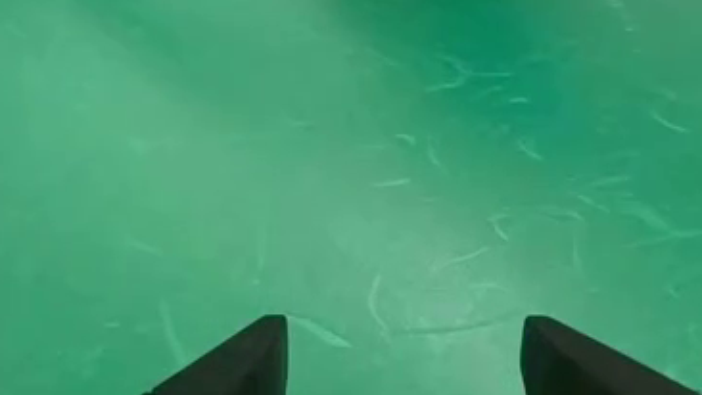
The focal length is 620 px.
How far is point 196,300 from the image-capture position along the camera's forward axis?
27.1 cm

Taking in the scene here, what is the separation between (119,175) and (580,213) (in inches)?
8.45

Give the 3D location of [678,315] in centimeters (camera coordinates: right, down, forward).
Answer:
(12.6, 4.6, 23.7)

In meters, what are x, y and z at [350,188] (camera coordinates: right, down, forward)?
(0.000, -0.004, 0.283)

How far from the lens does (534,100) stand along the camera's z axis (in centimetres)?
28.9

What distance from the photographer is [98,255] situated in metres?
0.288

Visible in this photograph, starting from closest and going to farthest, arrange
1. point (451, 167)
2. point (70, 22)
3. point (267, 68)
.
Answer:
1. point (451, 167)
2. point (267, 68)
3. point (70, 22)

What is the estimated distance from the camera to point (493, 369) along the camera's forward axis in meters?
0.239

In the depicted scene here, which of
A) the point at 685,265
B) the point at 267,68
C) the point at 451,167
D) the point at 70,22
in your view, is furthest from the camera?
the point at 70,22

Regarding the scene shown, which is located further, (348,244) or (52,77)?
(52,77)

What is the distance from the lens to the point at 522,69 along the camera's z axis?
297mm

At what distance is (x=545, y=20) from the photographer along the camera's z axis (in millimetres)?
308

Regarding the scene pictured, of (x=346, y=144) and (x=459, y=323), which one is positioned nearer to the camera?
(x=459, y=323)

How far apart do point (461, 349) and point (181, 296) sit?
0.404 feet

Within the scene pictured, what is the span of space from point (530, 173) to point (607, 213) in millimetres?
36

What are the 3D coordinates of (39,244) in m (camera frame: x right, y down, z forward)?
(-0.149, 0.023, 0.296)

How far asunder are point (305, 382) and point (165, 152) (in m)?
0.135

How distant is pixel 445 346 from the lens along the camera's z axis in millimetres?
246

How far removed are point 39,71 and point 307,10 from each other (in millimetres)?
151

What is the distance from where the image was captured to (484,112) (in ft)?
0.953

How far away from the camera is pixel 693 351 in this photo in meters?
0.230

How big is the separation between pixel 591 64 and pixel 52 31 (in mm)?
288

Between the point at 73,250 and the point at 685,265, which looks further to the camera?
the point at 73,250
